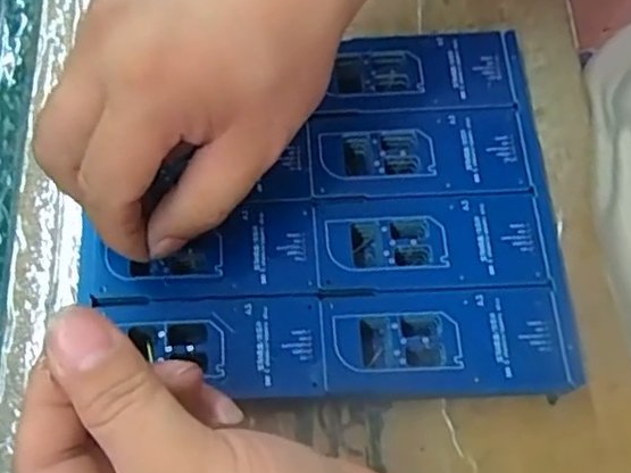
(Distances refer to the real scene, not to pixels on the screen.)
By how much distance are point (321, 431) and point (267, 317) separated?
0.05 m

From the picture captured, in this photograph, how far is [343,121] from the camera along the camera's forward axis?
310 mm

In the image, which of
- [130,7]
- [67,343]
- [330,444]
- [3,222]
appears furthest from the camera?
[3,222]

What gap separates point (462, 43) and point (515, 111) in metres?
0.04

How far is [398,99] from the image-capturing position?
317 mm

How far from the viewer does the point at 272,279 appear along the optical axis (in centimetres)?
27.7

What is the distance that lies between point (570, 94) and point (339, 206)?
129 millimetres

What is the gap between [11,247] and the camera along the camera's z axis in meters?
0.30

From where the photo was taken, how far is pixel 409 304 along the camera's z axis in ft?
0.91

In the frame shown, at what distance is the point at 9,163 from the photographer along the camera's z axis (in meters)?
0.32

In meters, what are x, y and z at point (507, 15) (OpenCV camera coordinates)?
(0.093, -0.107, 0.364)

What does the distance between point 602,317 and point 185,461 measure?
19.9 cm

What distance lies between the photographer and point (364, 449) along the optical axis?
270 mm

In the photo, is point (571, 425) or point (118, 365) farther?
point (571, 425)

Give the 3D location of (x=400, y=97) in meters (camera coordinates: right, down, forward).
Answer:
(0.037, -0.061, 0.318)

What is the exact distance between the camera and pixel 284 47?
228mm

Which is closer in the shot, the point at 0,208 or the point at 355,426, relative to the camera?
the point at 355,426

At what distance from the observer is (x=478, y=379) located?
266 millimetres

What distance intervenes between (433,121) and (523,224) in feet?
0.20

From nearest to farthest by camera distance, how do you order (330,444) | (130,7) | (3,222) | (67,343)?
(67,343) < (130,7) < (330,444) < (3,222)

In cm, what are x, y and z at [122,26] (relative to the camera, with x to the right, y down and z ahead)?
(-6.1, -6.6, 22.0)

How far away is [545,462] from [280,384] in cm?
10.8

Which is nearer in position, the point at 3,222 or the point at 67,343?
the point at 67,343
